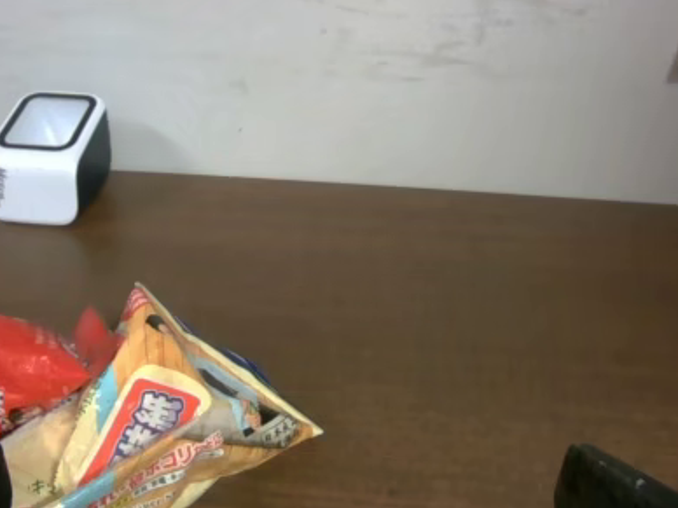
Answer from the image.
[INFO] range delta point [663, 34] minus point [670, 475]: 24.5 centimeters
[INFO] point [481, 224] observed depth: 56.6 centimeters
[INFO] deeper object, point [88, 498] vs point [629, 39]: point [629, 39]
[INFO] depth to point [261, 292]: 42.8 centimeters
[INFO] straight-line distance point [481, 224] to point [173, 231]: 29.3 centimeters
